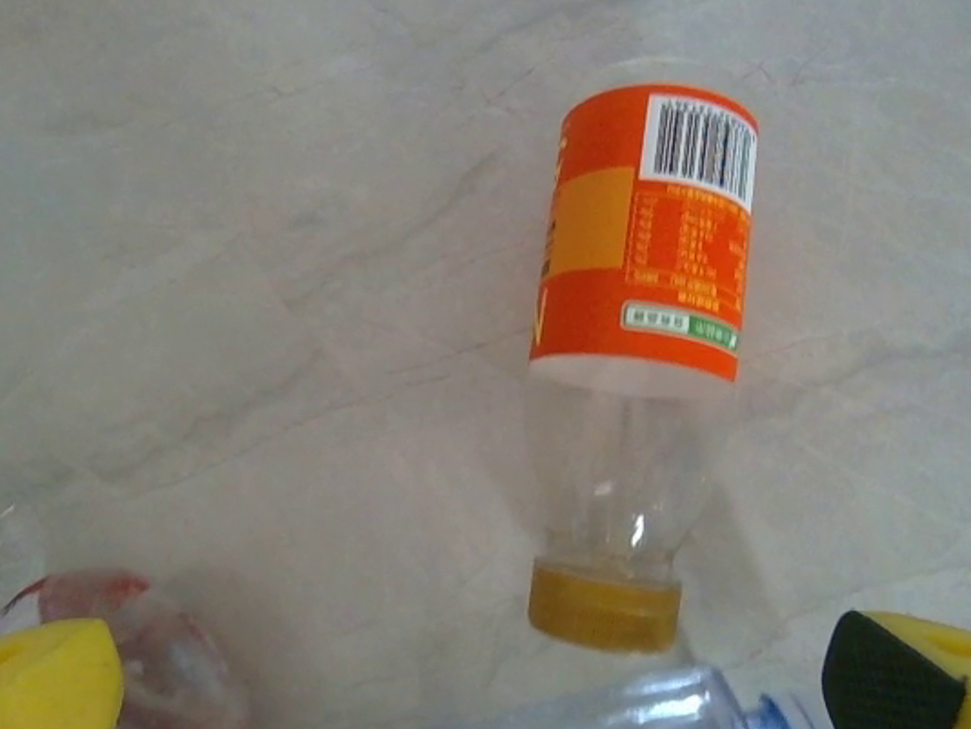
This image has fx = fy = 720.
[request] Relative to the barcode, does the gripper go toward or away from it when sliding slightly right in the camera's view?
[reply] Toward
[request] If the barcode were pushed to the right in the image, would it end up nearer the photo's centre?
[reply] No
